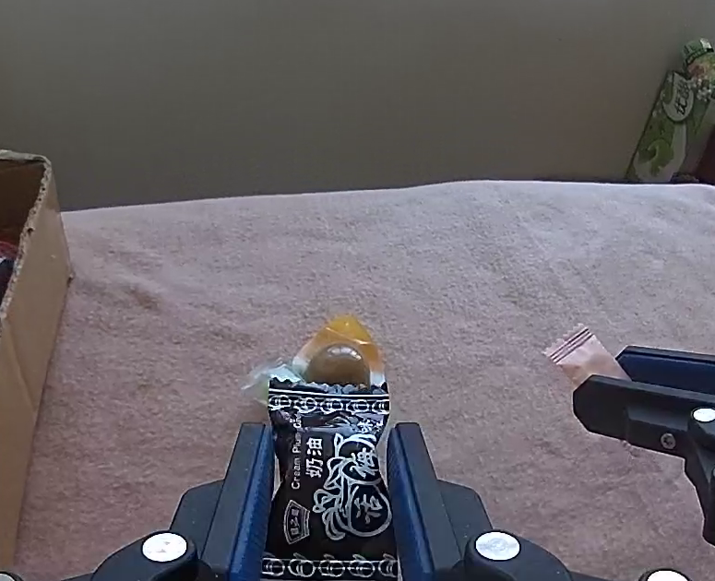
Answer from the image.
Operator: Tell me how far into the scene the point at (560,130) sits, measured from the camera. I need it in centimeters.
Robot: The point at (560,130) sits about 90.0 centimeters away.
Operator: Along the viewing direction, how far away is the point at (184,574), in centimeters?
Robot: Depth: 7.3 centimeters.
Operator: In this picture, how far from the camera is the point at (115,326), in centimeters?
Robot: 24.2 centimeters from the camera.
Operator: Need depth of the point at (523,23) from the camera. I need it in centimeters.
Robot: It's 74.6 centimeters away.
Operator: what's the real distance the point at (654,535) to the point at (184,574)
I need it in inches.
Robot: 8.0 inches or so.
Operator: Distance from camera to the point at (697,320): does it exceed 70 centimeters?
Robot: No
